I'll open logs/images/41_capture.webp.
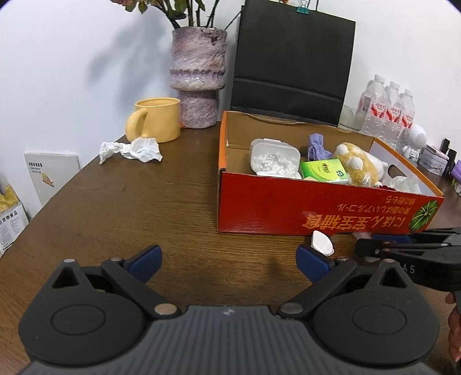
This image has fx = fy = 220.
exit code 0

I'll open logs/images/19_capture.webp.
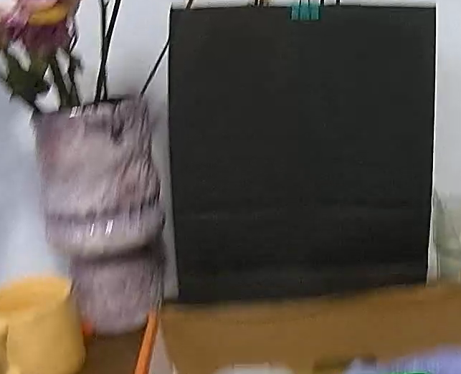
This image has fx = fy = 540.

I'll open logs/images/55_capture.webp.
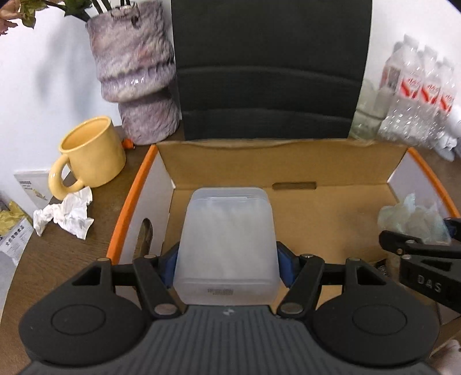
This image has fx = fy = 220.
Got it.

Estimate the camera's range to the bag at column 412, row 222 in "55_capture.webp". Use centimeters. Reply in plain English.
About 13.7 cm from the camera.

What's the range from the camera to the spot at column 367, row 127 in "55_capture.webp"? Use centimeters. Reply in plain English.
Its depth is about 32.4 cm.

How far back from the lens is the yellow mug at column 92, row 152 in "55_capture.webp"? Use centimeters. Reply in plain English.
I'd say 25.2 cm.

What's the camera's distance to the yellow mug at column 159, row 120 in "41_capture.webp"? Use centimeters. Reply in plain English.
It's 37.7 cm away.

